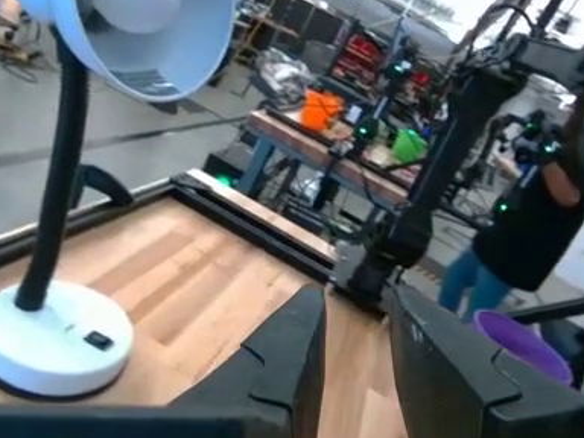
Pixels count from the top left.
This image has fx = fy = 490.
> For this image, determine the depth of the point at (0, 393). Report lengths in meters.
0.391 meters
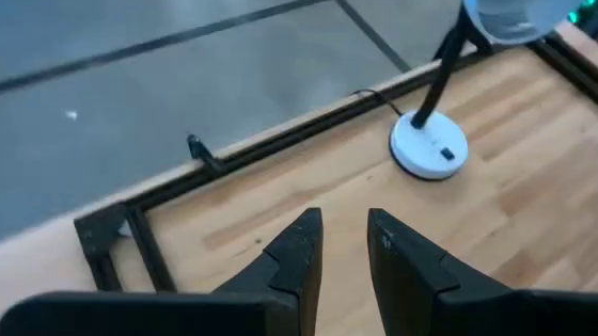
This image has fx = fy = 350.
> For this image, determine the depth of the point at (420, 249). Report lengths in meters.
0.075 meters
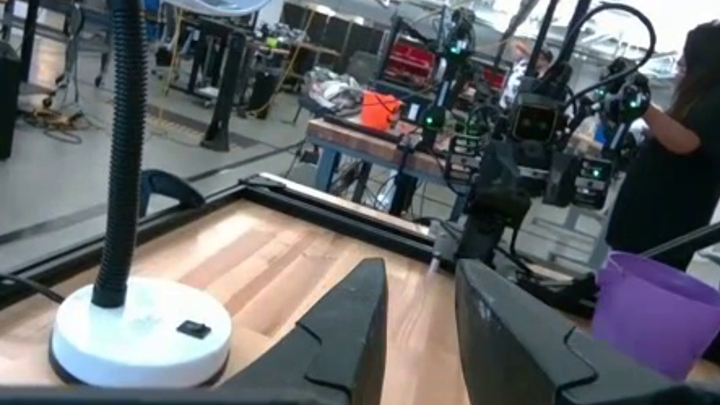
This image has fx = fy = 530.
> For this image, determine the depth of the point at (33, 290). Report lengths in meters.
0.435 meters
